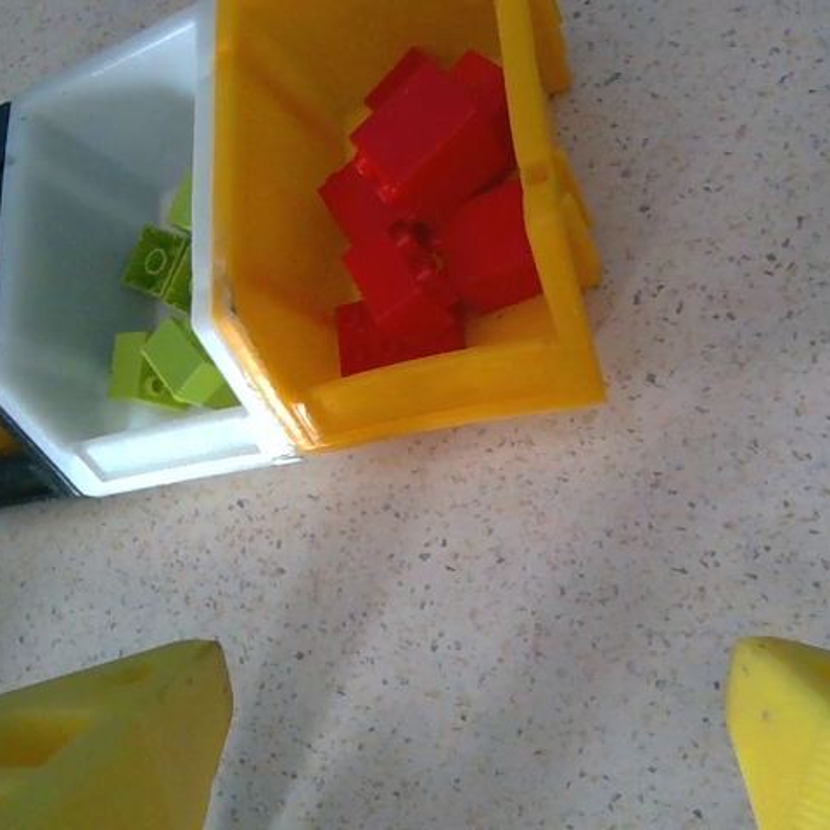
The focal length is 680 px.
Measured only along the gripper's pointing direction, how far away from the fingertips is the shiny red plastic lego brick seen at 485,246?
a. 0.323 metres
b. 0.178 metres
b
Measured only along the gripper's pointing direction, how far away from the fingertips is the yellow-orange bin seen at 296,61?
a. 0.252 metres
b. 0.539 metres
a
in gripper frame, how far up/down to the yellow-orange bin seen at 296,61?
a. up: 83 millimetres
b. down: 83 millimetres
a
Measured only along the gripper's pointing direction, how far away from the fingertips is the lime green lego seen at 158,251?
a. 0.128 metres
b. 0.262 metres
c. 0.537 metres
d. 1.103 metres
b
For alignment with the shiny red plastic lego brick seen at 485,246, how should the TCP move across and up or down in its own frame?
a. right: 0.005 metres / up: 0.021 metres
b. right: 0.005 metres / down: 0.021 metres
a
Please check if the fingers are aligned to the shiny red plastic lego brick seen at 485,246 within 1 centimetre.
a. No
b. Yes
a
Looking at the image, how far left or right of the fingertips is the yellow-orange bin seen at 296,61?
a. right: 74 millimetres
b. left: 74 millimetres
b
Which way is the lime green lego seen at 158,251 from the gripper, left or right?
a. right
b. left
b
